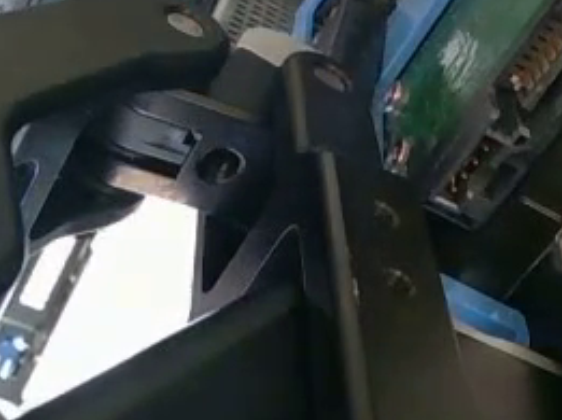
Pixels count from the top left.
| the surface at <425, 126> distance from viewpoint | 11.9 centimeters |
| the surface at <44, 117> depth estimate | 9.0 centimeters |
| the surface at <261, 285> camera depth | 9.9 centimeters |
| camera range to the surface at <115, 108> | 10.2 centimeters |
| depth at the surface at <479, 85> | 10.8 centimeters |
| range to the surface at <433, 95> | 11.9 centimeters |
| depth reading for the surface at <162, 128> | 10.6 centimeters |
